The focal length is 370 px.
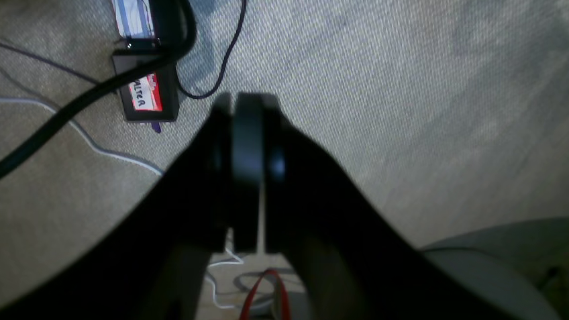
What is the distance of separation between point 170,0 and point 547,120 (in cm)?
79.9

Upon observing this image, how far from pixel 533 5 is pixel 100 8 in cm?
71.5

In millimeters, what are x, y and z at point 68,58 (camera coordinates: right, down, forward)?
(-357, -167, 573)

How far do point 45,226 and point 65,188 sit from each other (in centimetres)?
13.4

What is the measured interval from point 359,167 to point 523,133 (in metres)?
0.36

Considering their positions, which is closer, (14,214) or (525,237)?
(14,214)

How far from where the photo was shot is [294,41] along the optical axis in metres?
0.62

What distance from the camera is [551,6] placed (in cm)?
65.8

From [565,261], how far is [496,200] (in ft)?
1.49

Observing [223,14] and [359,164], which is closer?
[223,14]

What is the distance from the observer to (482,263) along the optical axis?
3.173 ft

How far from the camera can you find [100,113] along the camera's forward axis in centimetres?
64.5

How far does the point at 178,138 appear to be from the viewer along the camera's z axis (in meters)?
0.71

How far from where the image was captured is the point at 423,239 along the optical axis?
3.368 feet

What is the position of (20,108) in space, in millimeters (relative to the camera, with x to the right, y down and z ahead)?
(-466, -91, 609)

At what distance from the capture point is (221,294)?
41.25 inches

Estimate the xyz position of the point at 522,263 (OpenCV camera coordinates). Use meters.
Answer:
(0.711, 0.312, 1.171)

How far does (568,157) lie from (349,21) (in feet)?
2.18

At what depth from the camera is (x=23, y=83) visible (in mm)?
583

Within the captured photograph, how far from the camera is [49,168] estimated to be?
2.303 ft

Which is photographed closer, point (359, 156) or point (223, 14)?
point (223, 14)
